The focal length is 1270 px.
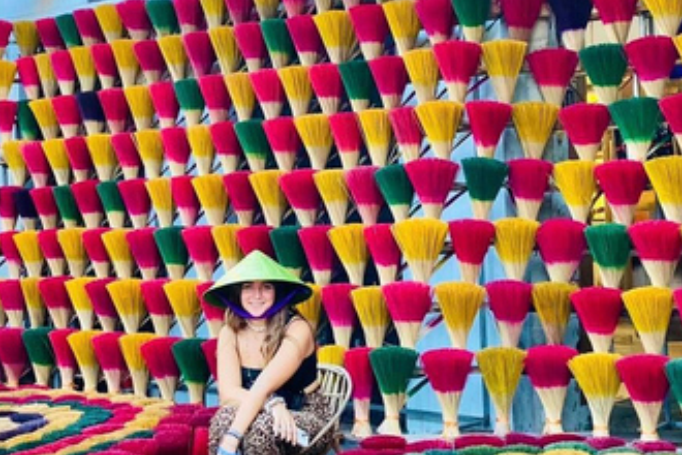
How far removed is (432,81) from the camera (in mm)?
4943

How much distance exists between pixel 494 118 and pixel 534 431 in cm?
125

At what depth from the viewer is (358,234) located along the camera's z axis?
486cm

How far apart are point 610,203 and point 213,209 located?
1888 mm

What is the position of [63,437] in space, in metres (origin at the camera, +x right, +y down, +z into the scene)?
(-0.89, 0.67, 4.13)

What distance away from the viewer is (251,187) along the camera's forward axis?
5.47m

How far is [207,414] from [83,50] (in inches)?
105

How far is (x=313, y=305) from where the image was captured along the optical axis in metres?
5.09

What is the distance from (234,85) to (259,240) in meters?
0.78

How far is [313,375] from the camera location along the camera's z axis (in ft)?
13.4

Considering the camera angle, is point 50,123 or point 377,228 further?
point 50,123

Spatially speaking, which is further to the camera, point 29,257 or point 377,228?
point 29,257

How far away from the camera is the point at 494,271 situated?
18.8 ft

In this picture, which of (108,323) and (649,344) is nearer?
(649,344)

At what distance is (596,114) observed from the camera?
14.7 feet

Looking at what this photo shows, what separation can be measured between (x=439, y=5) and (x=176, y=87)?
1.49 meters

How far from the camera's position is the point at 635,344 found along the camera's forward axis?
5.69 meters

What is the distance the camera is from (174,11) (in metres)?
6.16

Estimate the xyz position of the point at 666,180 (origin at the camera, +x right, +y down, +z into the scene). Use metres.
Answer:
(1.09, -0.16, 4.19)

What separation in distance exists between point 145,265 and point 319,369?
1.77 metres

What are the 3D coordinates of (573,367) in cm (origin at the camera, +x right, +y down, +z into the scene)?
(77, 46, 422)
